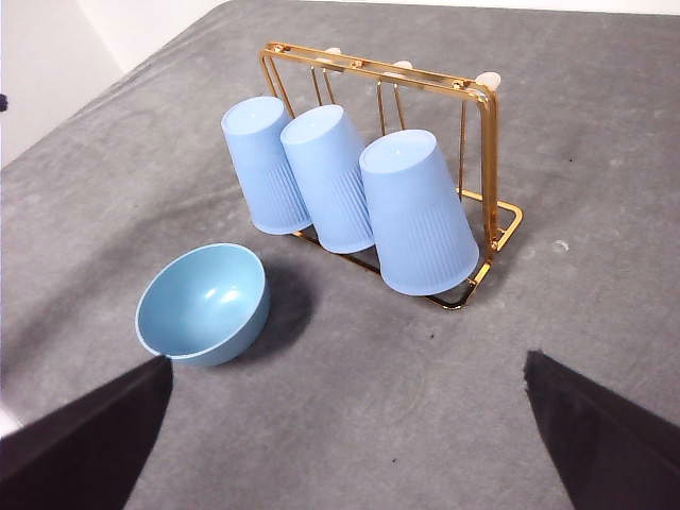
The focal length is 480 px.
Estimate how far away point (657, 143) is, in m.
0.462
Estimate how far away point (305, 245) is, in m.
0.502
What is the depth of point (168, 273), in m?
0.450
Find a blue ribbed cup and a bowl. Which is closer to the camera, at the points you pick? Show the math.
Blue ribbed cup: at (428, 250), depth ~ 34.6 cm
Bowl: at (204, 307), depth ~ 46.4 cm
Comparison: 34.6 < 46.4
Answer: blue ribbed cup
